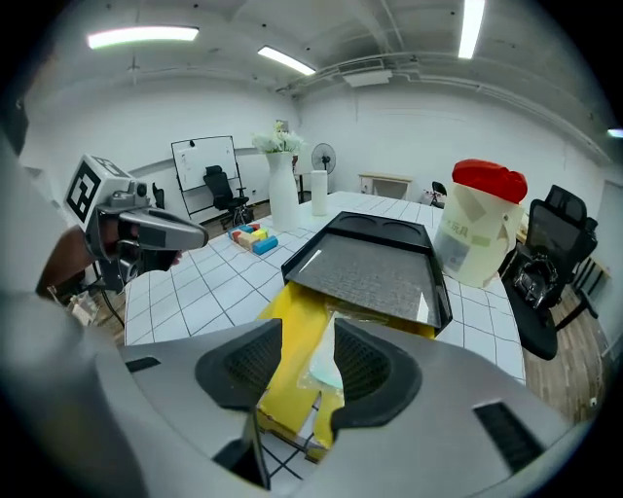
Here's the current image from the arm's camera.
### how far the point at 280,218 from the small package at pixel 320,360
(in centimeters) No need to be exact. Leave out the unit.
39

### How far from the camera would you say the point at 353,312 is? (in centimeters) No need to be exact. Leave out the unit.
19

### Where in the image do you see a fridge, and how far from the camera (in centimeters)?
Not in frame.

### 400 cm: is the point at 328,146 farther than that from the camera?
No.

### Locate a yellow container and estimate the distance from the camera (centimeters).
291,302, 21 cm

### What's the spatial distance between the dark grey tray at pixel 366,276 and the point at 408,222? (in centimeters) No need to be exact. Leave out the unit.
21

